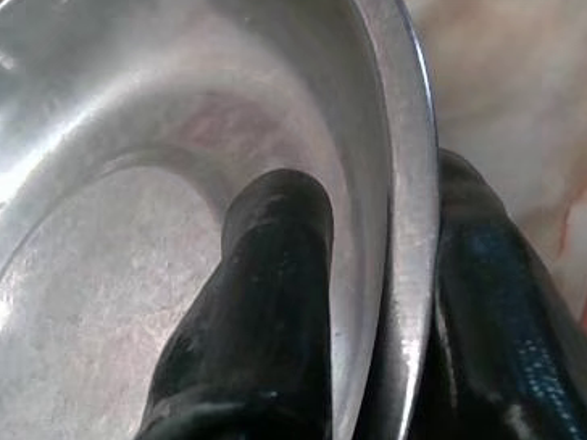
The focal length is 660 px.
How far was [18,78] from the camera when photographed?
0.191 meters

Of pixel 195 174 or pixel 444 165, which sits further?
pixel 195 174

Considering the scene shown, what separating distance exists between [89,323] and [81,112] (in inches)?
2.61

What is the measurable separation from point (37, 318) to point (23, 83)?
0.229 ft

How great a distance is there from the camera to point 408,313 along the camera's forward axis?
6.5 cm

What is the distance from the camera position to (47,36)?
184mm

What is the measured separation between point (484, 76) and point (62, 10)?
0.379ft

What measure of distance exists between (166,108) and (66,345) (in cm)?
6.3

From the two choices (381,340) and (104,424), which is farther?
(104,424)

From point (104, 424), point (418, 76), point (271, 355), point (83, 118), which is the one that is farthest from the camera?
point (83, 118)

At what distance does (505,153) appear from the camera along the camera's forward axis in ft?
0.383

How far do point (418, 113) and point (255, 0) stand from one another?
0.256 ft

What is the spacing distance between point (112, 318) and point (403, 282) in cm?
9.9

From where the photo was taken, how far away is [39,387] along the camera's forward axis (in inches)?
6.07

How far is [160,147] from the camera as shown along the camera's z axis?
167mm

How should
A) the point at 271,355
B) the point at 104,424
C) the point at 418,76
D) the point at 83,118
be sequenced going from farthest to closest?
the point at 83,118 → the point at 104,424 → the point at 418,76 → the point at 271,355

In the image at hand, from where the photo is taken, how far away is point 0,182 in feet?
0.644

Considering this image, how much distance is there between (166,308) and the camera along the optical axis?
0.141 meters

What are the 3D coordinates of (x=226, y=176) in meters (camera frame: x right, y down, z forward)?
(-0.015, -0.010, 0.147)

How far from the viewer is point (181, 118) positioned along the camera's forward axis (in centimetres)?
16.5

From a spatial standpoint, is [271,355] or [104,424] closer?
[271,355]

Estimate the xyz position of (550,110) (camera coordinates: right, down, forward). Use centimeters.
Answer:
(4.7, -2.0, 11.6)

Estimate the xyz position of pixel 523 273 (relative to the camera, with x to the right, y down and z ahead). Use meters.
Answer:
(0.023, 0.005, 0.063)
